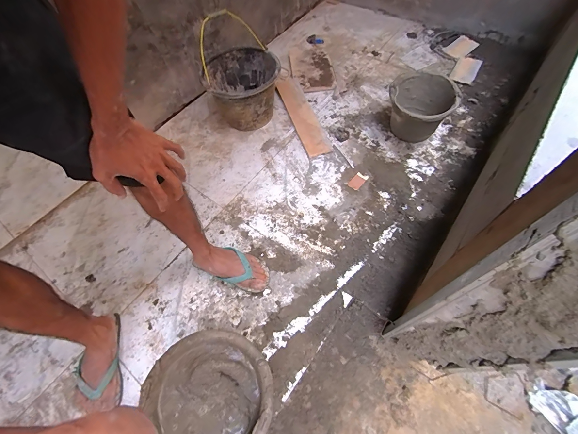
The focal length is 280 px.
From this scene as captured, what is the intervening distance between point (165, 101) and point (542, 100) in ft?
4.011

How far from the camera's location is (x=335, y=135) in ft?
3.436

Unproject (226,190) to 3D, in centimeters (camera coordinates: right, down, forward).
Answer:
(-21.6, -9.1, 97.2)

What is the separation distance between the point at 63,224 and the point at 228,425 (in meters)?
0.841

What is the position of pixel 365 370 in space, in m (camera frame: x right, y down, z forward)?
(0.195, 0.389, 0.712)

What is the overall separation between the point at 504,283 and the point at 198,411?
0.578 meters

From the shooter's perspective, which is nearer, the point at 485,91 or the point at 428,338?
the point at 428,338

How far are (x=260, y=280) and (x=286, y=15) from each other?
4.327 feet

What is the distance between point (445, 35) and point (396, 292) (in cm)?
123.0

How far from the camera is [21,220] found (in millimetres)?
956

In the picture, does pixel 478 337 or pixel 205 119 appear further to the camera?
pixel 205 119

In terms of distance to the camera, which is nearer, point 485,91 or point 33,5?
point 33,5

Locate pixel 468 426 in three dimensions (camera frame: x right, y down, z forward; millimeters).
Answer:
(466, 544, 731)

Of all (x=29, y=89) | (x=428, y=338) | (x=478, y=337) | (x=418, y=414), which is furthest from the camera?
(x=418, y=414)

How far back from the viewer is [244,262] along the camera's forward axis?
793mm

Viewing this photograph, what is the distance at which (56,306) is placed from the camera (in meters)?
0.563

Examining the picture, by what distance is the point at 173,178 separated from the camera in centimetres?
47.5

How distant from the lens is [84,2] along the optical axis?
269 mm

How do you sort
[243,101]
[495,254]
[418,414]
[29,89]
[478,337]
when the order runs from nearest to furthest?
[495,254]
[29,89]
[478,337]
[418,414]
[243,101]

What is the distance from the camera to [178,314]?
779mm

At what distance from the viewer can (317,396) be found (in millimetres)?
675

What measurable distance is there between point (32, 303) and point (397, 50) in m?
1.536

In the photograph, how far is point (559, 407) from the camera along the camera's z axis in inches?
30.18
